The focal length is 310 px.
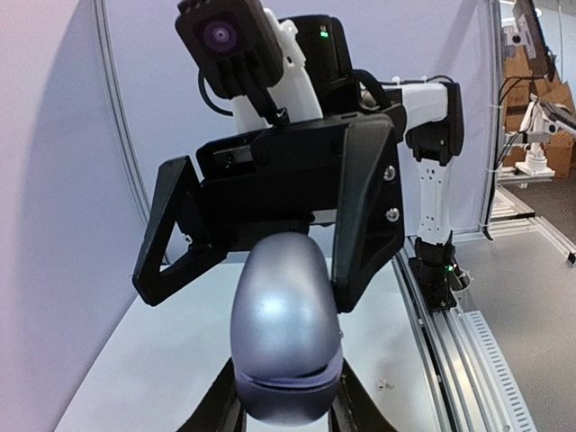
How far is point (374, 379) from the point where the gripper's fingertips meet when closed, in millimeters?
479

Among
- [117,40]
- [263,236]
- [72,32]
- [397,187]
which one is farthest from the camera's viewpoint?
[117,40]

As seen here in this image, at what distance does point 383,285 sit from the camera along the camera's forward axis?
0.699m

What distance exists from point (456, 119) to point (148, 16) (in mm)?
760

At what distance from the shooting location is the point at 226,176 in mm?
174

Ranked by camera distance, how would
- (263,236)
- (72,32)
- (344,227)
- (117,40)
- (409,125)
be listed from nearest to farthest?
(344,227) < (263,236) < (409,125) < (72,32) < (117,40)

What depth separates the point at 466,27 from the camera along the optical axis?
1.917ft

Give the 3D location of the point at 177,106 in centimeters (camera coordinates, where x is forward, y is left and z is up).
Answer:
(74.6, 28.5, 27.9)

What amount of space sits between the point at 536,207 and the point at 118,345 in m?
1.409

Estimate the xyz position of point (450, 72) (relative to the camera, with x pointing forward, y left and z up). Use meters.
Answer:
(0.645, -0.419, 0.354)

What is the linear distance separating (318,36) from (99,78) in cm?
75.7

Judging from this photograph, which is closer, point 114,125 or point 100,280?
point 100,280

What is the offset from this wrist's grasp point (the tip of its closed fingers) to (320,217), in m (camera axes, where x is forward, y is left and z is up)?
(0.079, -0.020, 0.050)

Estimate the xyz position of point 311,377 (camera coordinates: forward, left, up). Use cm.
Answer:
(6.1, -0.6, -3.7)

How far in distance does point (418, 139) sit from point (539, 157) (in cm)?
109.8

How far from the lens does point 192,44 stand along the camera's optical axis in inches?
4.69

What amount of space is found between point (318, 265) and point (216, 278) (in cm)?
77.3

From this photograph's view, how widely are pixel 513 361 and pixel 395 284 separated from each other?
1.105 feet

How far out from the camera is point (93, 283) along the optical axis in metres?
0.623

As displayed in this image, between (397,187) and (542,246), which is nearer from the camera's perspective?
(397,187)

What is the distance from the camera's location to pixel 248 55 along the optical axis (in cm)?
12.3

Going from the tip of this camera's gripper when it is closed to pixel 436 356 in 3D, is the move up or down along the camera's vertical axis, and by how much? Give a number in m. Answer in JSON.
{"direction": "down", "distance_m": 0.220}

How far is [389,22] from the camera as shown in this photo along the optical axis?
61.0 centimetres

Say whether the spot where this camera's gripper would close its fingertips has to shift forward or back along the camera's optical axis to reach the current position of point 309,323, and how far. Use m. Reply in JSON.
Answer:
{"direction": "back", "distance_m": 0.025}

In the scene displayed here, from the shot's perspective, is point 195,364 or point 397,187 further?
point 195,364

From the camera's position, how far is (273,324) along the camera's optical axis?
0.218ft

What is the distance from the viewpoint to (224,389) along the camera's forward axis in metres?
0.071
